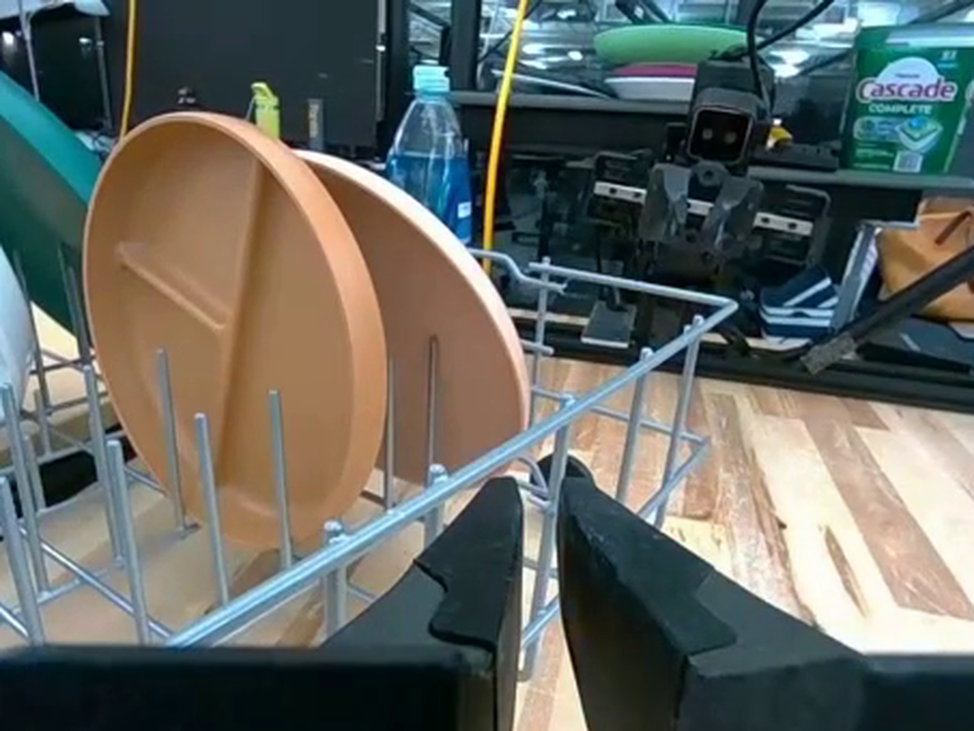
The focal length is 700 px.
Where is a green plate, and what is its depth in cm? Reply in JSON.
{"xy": [22, 164], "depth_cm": 36.7}
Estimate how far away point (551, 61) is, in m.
1.060
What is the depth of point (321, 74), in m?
2.833
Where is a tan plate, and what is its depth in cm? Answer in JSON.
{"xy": [224, 265], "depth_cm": 28.4}
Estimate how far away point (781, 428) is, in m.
0.606
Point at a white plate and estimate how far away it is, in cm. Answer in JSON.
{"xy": [654, 89], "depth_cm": 95.8}
